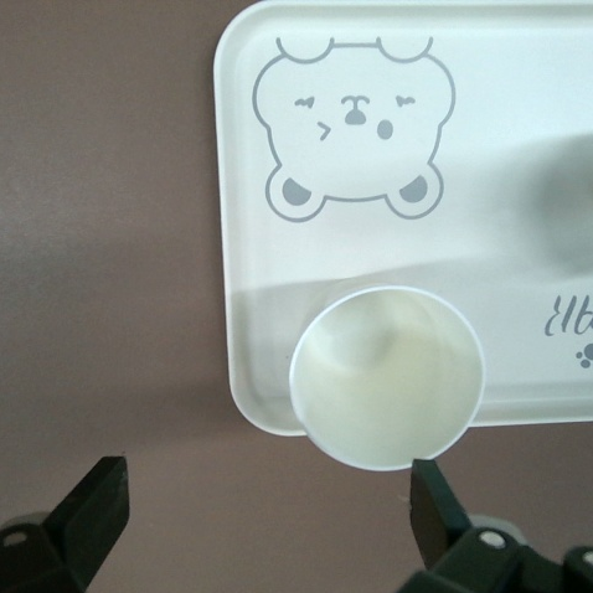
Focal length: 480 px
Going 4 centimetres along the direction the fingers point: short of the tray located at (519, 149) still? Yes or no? Yes
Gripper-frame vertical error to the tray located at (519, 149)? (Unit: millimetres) Shift 135 millimetres up.
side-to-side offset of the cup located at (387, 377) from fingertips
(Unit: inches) Just about 2.3 inches right.
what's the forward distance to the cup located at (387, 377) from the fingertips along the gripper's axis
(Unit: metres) I'd say 0.099 metres.
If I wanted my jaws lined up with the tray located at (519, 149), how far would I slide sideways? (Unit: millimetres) 127 millimetres right or so.
